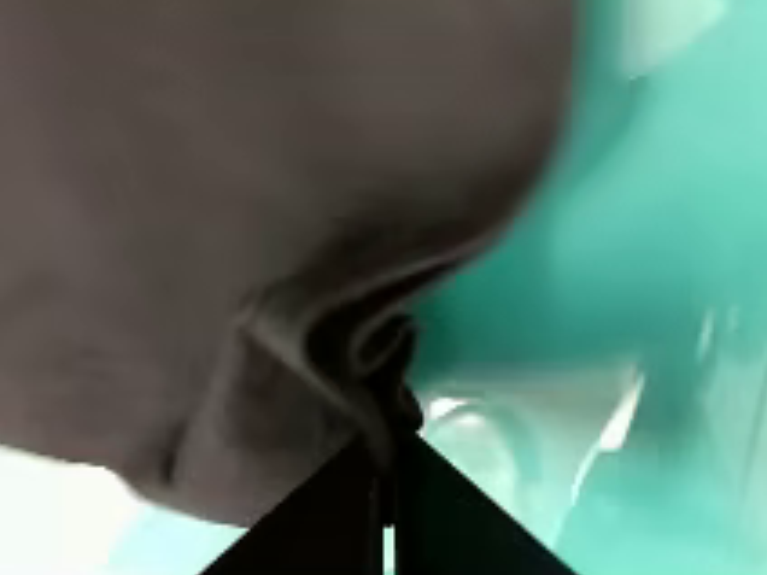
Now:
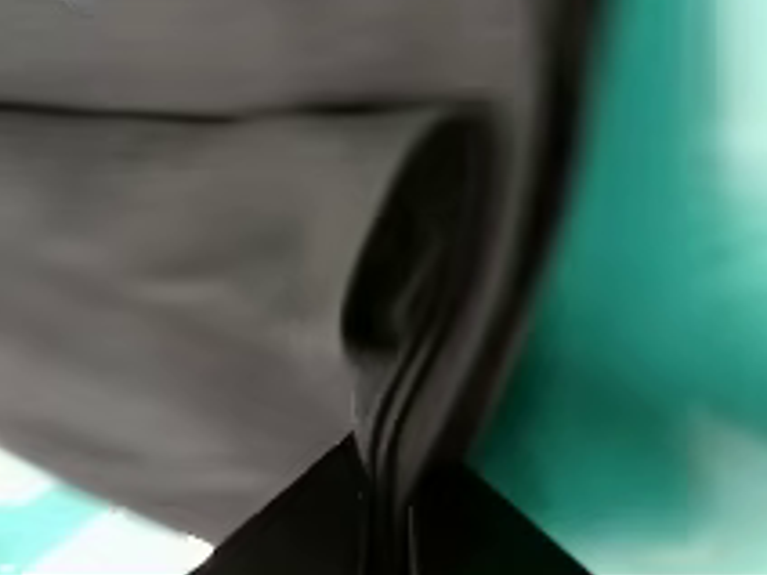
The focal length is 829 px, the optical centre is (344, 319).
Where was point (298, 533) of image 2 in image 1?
on the gripper
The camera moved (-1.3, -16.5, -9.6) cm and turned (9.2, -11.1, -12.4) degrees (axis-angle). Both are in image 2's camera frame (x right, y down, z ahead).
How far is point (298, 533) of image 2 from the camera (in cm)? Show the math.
In image 1: it moves with the camera, so can't triangulate
Depth ≈ 11.5 cm
